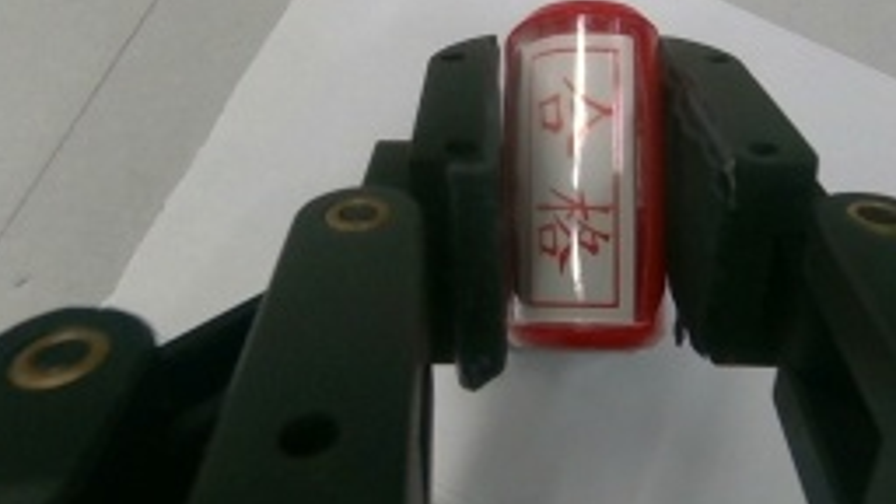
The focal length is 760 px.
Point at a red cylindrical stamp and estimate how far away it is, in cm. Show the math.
Location: (582, 148)
Edge pixels: (579, 1), (587, 347)
Apparent size = √((587 - 579)² + (347 - 1)²) = 346 px
Physical size ≈ 4.7 cm
Depth = focal length · physical size / apparent size = 760 · 4.7 / 346 = 10.3 cm
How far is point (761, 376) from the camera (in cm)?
13.7
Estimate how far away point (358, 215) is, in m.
0.08
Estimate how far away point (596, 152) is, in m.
0.10
